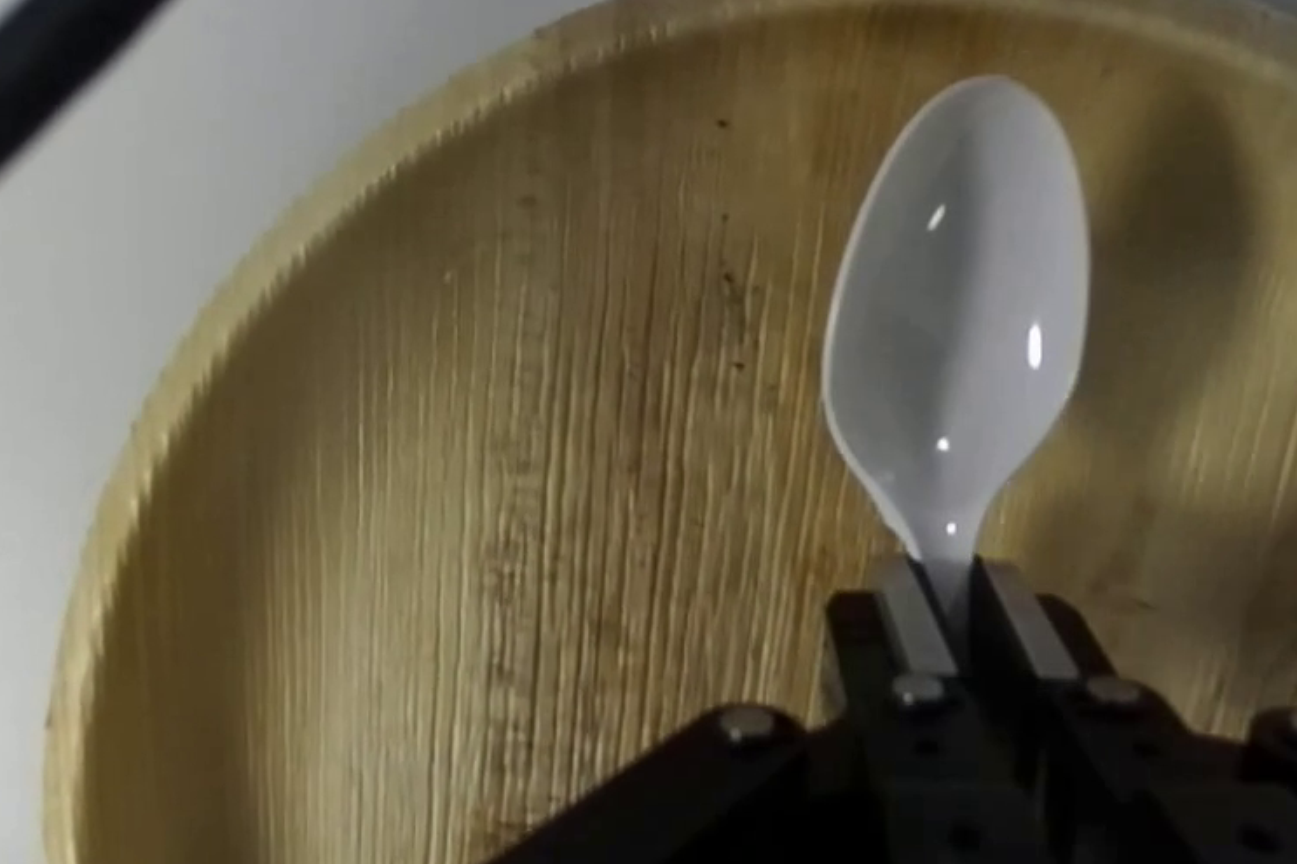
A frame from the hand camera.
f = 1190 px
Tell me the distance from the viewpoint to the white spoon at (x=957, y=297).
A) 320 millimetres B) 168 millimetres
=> B)
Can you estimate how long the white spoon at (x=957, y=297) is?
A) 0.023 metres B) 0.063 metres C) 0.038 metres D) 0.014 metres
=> B)
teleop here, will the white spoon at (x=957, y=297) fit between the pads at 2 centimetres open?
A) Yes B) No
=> B)
